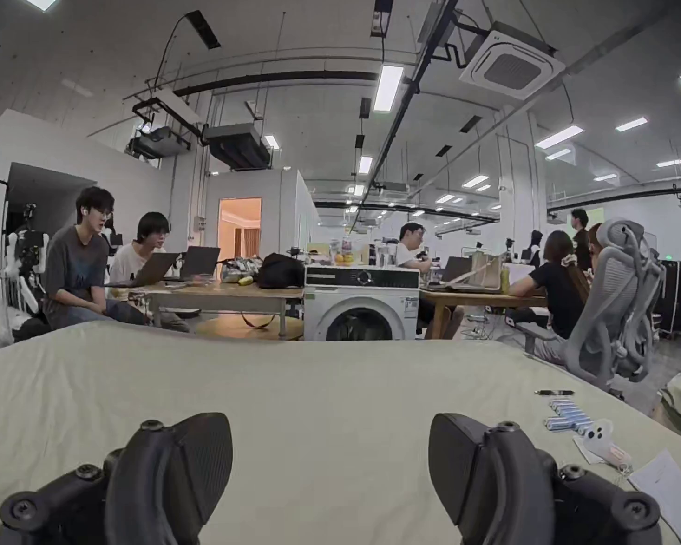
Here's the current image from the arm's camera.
Operator: In the actual world, the spot at (x=259, y=235) is how far from the spot at (x=493, y=377) in centimetres?
Robot: 614
Operator: Compute the norm of the vector from the spot at (x=159, y=149) to the spot at (x=215, y=94). (Unit: centimetres)
Robot: 195
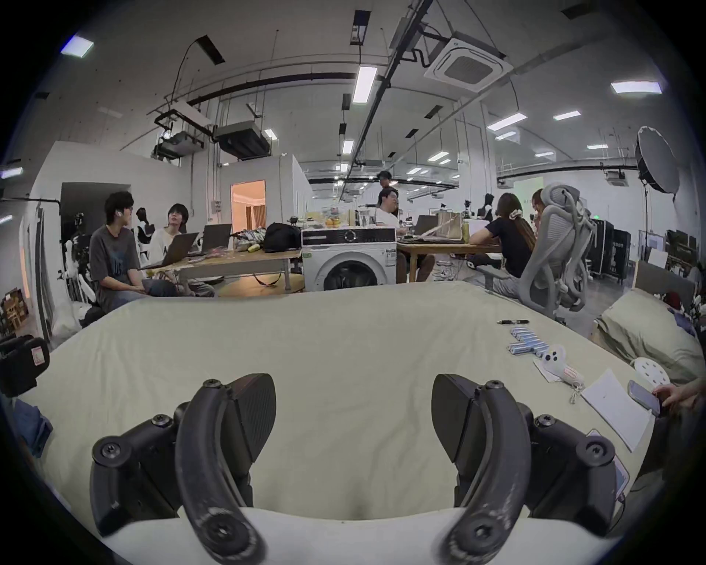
Operator: In the actual world, the spot at (x=487, y=187) is how far from the spot at (x=275, y=281) in centimetres?
Robot: 654
Operator: Compute the norm of the vector from the spot at (x=441, y=291) to the spot at (x=338, y=174). (Unit: centimetres)
Robot: 782
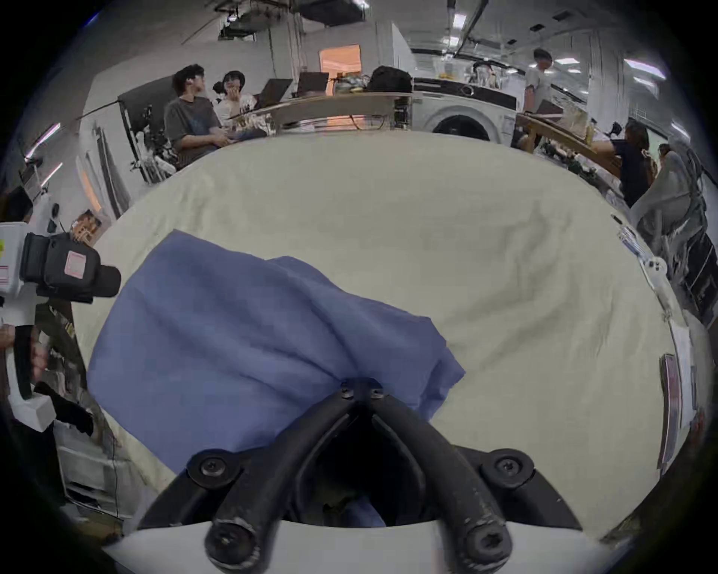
Operator: In the actual world, the spot at (x=429, y=152) is how far from the spot at (x=403, y=398) in centimetres?
Robot: 50
Operator: Compute the norm of the vector from the spot at (x=377, y=143) to the spot at (x=260, y=122). (Unit: centimetres)
Robot: 127
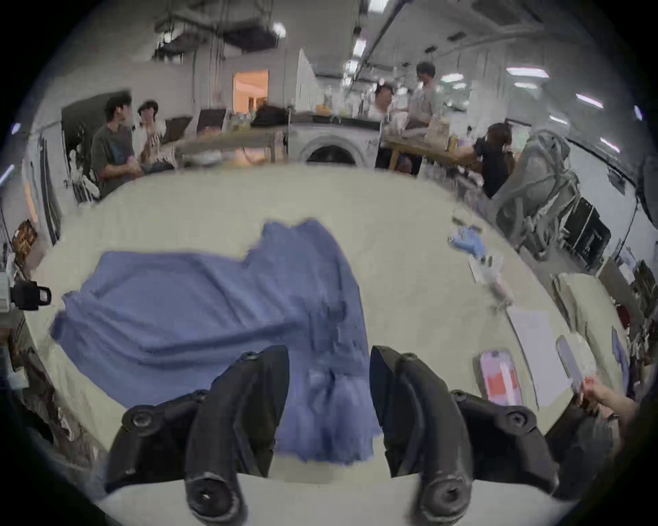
Operator: In the actual world, the spot at (x=182, y=218) is how far from the spot at (x=309, y=149) in centimetres?
Robot: 97
Operator: Compute the norm of the vector from the spot at (x=198, y=260) to the spot at (x=217, y=366). (Unit: centimetres)
Robot: 21
